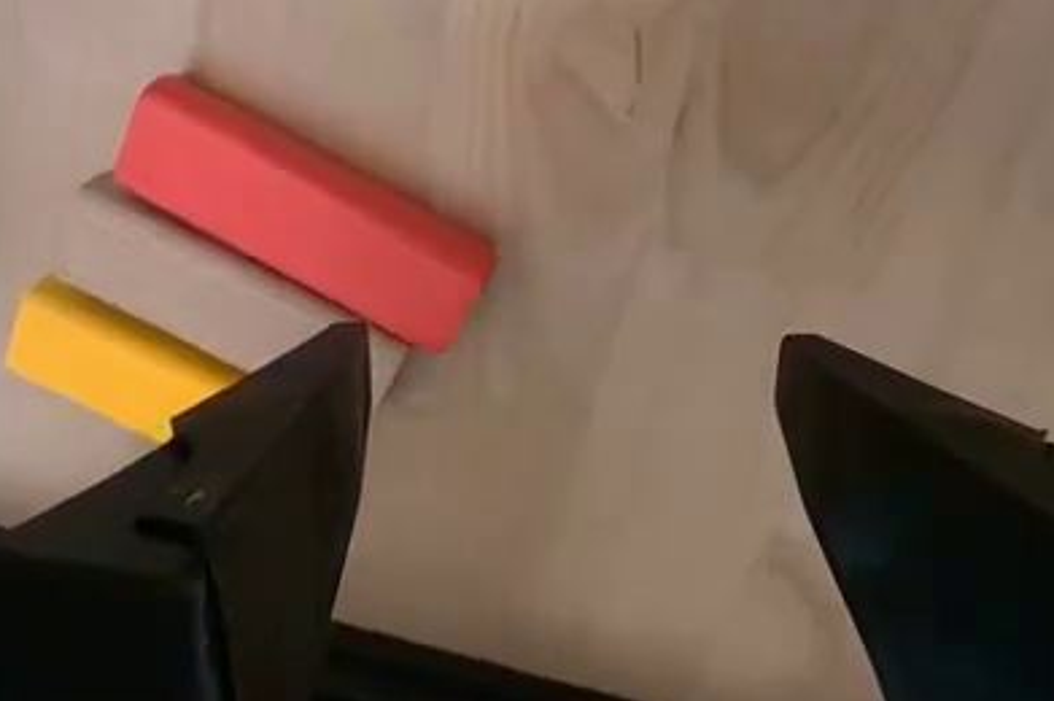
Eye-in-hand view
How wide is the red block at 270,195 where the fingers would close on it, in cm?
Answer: 2.5
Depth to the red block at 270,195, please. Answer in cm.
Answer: 17.4
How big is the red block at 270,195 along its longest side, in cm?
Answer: 7.7
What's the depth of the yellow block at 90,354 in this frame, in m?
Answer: 0.196
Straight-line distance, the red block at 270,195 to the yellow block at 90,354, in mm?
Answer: 62
